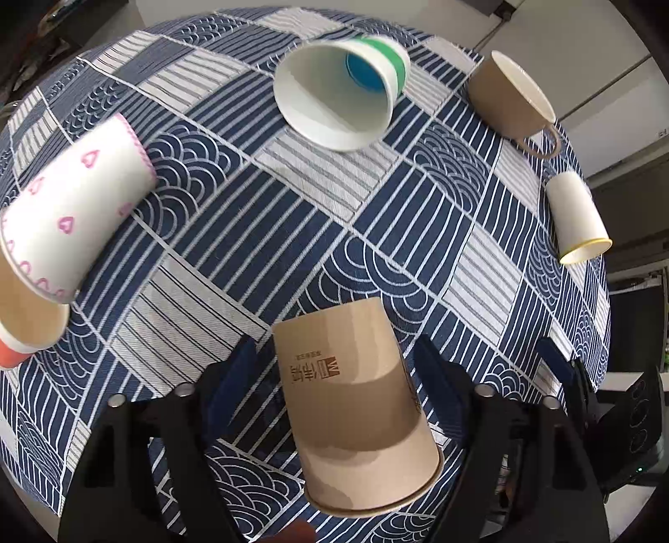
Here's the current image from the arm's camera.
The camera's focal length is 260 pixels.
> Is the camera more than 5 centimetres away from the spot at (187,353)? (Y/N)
Y
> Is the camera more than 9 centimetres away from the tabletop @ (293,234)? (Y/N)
Y
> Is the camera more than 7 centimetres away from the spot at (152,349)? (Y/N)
Y
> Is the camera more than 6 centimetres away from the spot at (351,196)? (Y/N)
Y
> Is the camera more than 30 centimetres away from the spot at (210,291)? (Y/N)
N
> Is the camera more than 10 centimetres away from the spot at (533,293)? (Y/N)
Y
